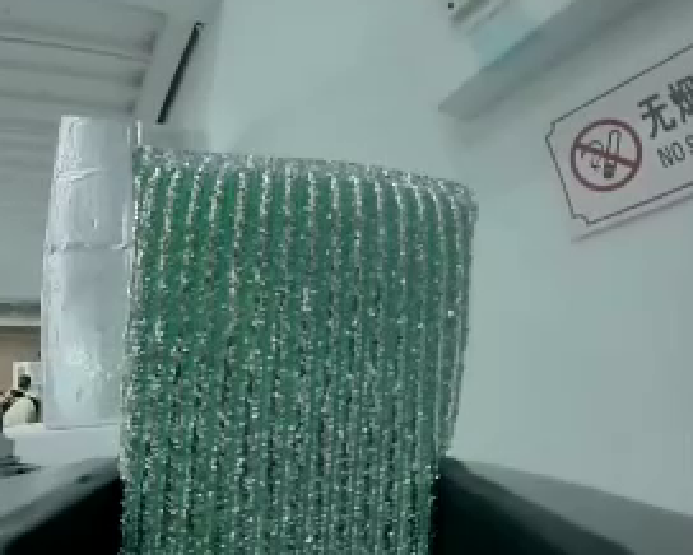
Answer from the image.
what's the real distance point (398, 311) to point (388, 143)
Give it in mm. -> around 468 millimeters
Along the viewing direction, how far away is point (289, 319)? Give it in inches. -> around 3.8 inches
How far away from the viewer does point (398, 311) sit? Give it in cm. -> around 10.4 centimeters
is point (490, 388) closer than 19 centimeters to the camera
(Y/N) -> N
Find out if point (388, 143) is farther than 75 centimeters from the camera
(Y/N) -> N
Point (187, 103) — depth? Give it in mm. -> around 1410 millimeters
